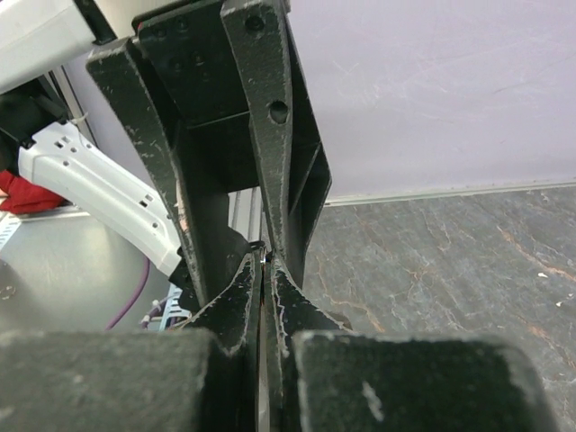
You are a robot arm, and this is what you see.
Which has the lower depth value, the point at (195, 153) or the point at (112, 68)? point at (112, 68)
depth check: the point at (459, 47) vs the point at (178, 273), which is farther point at (459, 47)
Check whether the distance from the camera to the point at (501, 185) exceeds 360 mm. yes
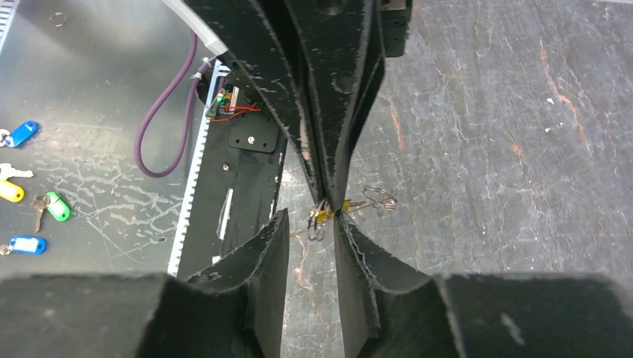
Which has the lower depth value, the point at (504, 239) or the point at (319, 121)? point at (319, 121)
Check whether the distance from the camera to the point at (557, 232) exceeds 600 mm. no
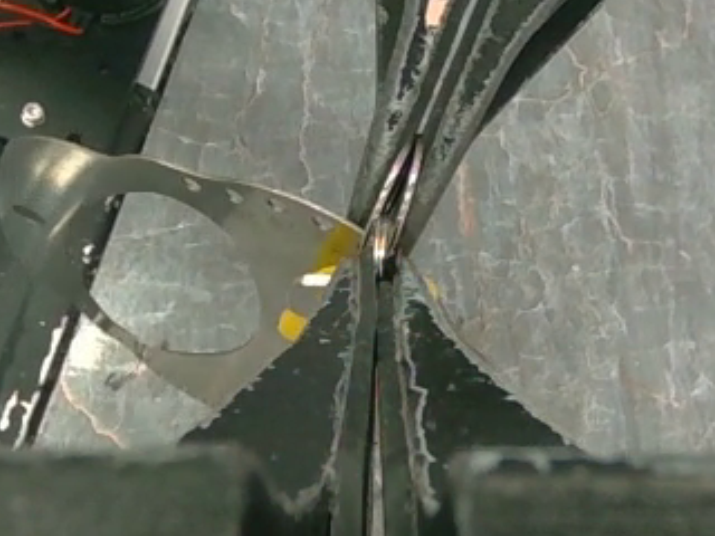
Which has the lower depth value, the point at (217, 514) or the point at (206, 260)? point at (217, 514)
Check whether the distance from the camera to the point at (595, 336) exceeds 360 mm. yes
